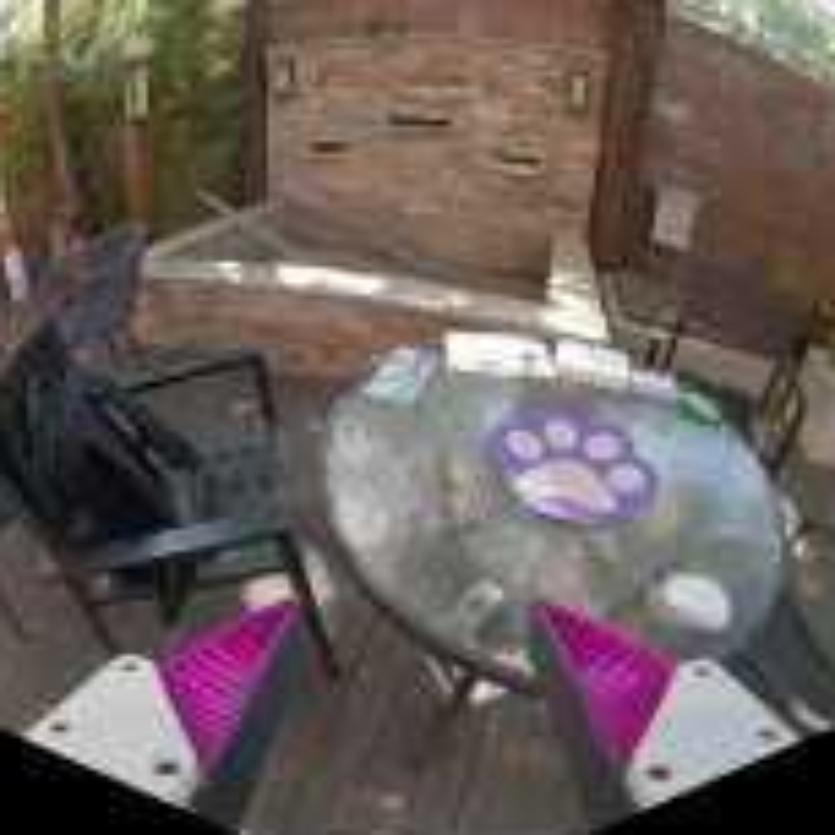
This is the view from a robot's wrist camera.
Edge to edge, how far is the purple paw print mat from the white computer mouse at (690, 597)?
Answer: Roughly 11.5 cm
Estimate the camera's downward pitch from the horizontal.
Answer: Roughly 36°
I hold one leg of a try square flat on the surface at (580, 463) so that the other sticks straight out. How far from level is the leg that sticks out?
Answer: Roughly 90°
